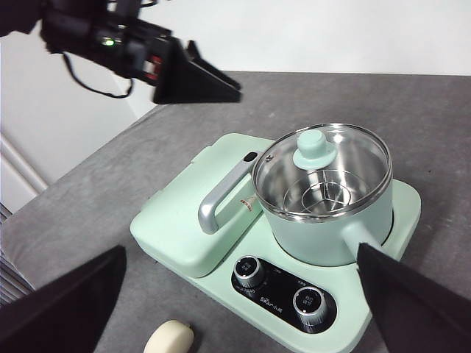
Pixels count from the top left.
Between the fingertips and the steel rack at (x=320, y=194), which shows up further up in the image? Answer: the steel rack at (x=320, y=194)
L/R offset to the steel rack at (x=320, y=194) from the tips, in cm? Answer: right 9.6
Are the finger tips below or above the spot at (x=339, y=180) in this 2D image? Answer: below
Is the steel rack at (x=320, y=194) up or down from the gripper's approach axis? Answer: down
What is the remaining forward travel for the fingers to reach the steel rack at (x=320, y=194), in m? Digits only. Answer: 0.265
